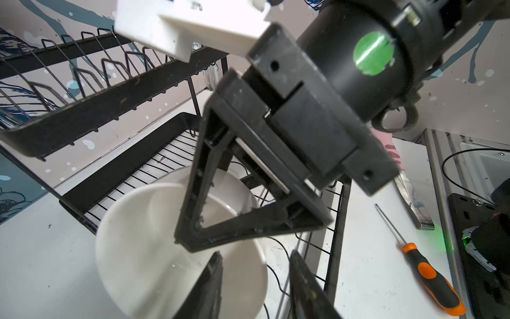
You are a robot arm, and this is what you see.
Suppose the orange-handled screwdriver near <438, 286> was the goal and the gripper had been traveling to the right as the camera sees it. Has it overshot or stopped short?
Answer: Stopped short
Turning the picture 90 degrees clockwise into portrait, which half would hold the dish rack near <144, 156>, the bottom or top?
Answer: Top
